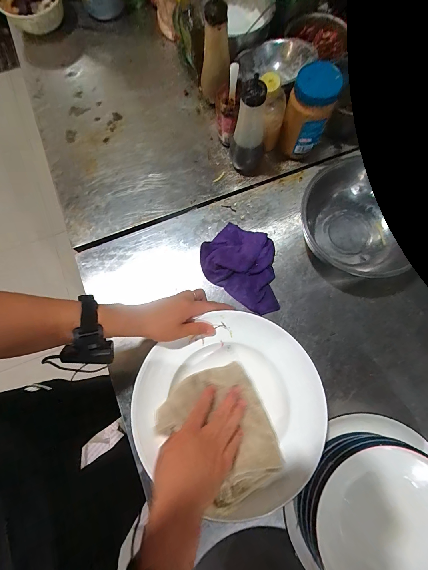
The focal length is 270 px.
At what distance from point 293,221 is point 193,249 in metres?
0.24

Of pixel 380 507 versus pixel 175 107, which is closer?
pixel 380 507

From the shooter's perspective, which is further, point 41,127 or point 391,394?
point 41,127

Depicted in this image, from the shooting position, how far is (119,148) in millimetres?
692

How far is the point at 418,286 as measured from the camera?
1.898 feet

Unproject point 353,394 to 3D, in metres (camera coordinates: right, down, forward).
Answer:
(0.285, 0.224, 0.561)

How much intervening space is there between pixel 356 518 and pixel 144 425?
0.36 metres

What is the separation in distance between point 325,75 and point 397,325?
51.2 centimetres

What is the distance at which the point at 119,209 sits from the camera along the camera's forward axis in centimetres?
64.7

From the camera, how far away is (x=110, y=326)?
0.38 m

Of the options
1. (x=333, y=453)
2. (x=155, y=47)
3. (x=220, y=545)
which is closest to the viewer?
(x=333, y=453)

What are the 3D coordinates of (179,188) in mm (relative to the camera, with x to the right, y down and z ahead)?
(-84, -231, 658)

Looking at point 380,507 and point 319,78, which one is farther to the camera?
point 319,78

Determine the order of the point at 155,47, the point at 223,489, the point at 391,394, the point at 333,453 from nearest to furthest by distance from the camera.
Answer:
the point at 223,489, the point at 333,453, the point at 391,394, the point at 155,47

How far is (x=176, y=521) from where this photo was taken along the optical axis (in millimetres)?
316

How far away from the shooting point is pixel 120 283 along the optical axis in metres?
0.63

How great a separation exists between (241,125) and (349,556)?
75.5cm

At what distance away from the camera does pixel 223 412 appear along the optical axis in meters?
0.44

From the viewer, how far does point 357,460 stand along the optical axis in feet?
1.42

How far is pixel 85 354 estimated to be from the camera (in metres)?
0.40

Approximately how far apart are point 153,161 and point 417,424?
0.81 m

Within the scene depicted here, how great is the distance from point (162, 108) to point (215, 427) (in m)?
0.76

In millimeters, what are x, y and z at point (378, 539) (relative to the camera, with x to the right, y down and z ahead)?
(255, 396, 427)
